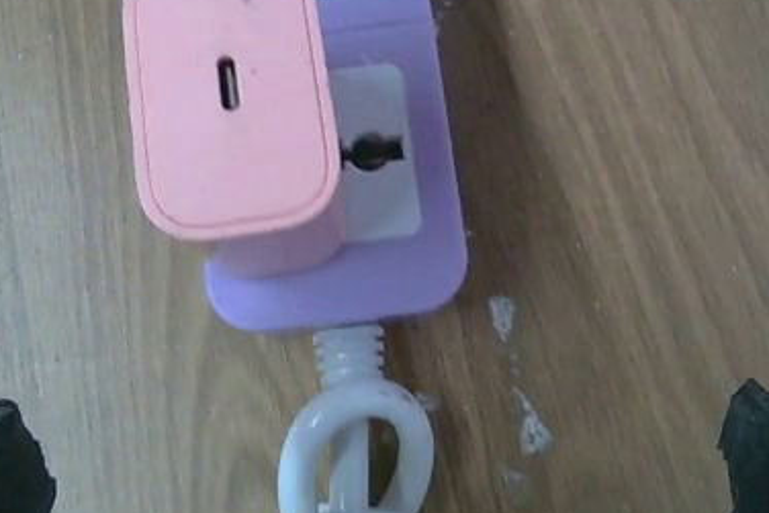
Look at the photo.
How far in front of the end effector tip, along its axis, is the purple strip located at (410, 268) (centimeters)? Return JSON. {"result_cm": 5.1}
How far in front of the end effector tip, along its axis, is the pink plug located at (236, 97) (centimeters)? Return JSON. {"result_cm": 3.3}
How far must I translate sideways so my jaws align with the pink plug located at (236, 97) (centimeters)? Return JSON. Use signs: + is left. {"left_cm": 2.1}
